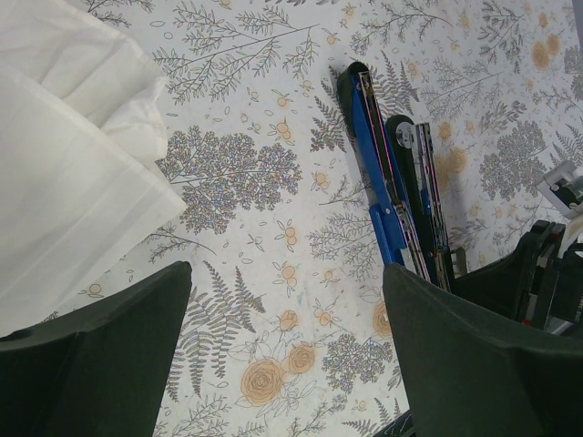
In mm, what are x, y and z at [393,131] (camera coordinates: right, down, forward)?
(104, -97, 371)

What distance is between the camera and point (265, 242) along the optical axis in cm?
31.6

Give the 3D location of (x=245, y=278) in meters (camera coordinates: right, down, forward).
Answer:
(-0.042, 0.047, 0.307)

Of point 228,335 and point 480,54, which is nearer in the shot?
point 228,335

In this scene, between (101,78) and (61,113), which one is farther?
(101,78)

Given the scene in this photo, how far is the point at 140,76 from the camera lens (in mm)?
268

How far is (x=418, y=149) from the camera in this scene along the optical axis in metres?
0.362

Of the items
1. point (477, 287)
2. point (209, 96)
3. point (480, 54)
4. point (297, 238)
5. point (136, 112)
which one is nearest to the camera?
point (136, 112)

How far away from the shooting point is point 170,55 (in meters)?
0.283

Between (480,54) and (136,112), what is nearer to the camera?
(136,112)

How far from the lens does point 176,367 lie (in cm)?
28.1

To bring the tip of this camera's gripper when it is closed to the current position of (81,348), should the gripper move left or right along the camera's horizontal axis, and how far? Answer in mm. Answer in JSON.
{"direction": "left", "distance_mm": 41}

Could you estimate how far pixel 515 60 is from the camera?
1.569 feet

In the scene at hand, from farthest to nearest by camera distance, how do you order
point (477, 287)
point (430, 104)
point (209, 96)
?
point (430, 104)
point (477, 287)
point (209, 96)

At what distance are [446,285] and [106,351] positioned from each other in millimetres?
362

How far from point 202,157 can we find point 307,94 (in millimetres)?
120

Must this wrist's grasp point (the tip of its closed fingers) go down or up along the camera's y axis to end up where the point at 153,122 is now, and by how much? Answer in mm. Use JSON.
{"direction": "up", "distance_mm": 88}

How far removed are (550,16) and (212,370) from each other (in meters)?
0.655

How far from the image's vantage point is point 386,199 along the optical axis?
34.8cm

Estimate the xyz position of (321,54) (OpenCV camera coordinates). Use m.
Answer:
(0.027, -0.165, 0.344)

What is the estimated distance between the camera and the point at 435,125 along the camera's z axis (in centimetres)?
41.0

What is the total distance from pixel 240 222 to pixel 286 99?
0.401 ft

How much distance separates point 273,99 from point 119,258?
187 mm

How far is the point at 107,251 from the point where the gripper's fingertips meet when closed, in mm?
152

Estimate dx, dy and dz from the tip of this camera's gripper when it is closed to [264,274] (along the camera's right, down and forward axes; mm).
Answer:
(-22, 27, 166)

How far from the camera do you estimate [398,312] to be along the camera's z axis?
128mm

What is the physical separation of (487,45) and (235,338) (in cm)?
47.1
